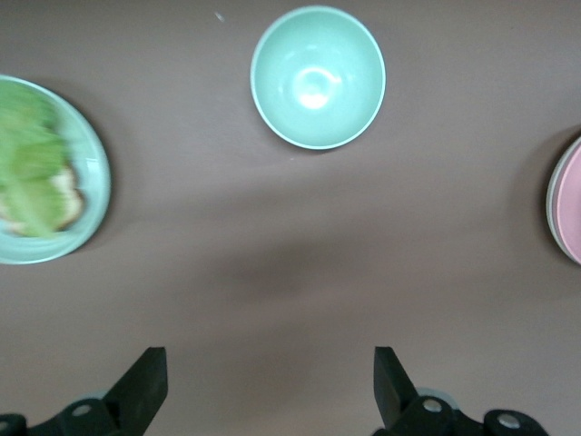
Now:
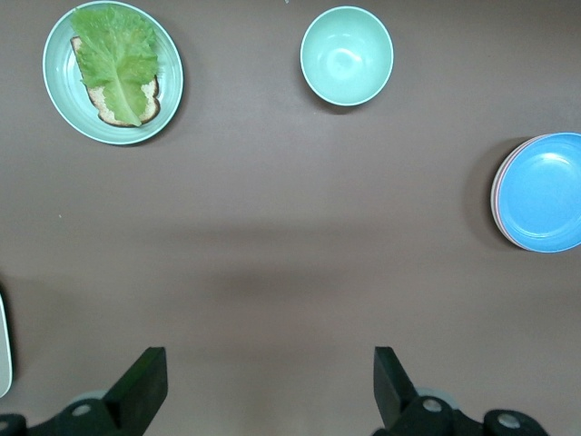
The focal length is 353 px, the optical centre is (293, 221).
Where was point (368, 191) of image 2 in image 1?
[382, 242]
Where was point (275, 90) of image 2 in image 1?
[232, 140]
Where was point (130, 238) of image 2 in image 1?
[94, 364]
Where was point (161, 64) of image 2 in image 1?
[71, 142]
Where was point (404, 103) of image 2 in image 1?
[408, 118]
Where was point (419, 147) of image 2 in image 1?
[440, 171]
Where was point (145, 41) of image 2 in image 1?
[35, 121]
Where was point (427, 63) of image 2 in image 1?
[429, 57]
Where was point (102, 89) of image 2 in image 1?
[1, 197]
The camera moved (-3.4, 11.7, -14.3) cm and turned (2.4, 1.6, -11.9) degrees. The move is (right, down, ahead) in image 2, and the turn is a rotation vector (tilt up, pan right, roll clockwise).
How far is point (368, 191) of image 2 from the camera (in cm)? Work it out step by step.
Same point in image 1: (382, 242)
Lens distortion: small
Corrected for the turn = (382, 242) rotated by (-2.4, -1.6, 11.9) degrees = (364, 273)
Parallax in y = 273 - 191 = 82 px
Pixels from centre = 273 - 221 = 52 px
Depth = (focal length × move down - pixels from centre × move ahead) / parallax = (353 × 11.7 - 52 × (-14.3)) / 82 = (4130.1 - (-743.6)) / 82 = 4873.7 / 82 = 59.4 cm
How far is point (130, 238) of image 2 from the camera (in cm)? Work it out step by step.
Same point in image 1: (94, 364)
Lens distortion: small
Corrected for the turn = (94, 364) rotated by (-2.4, -1.6, 11.9) degrees = (50, 337)
Parallax in y = 337 - 238 = 99 px
Pixels from centre = 337 - 221 = 116 px
Depth = (focal length × move down - pixels from centre × move ahead) / parallax = (353 × 11.7 - 116 × (-14.3)) / 99 = (4130.1 - (-1658.8)) / 99 = 5788.9 / 99 = 58.5 cm
